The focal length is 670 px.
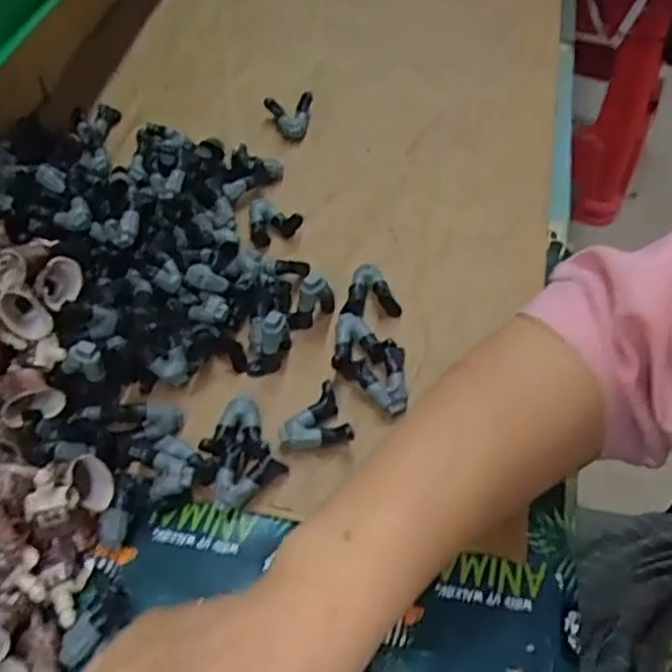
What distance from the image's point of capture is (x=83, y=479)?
0.34 metres

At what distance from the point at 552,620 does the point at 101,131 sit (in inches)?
18.33

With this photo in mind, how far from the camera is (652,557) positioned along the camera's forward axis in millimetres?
440

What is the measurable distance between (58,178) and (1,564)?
27.0 cm

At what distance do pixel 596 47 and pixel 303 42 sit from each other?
3.560 ft

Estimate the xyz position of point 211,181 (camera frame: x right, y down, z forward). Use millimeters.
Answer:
(-88, -110, 475)

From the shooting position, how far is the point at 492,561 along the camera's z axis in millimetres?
332

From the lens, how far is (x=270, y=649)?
0.734 feet

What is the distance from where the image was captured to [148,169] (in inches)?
18.24

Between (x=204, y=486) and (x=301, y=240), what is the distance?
0.19m

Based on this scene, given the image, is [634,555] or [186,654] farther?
[634,555]

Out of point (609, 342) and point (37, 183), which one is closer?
point (609, 342)

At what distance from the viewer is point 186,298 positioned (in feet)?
1.37

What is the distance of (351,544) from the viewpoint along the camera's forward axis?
0.25 metres

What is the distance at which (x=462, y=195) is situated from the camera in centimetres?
49.4

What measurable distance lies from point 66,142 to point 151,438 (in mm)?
269

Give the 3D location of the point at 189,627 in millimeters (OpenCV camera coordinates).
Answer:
(-51, 101, 232)

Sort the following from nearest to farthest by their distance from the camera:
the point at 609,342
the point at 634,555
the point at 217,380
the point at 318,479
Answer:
1. the point at 609,342
2. the point at 318,479
3. the point at 217,380
4. the point at 634,555

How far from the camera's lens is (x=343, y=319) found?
16.05 inches

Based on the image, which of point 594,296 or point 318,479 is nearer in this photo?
point 594,296

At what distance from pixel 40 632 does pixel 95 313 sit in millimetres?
174

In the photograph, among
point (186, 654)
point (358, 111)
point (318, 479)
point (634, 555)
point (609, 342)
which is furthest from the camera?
point (358, 111)

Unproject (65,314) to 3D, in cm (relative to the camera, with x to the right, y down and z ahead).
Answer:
(-15.7, -1.2, 38.7)
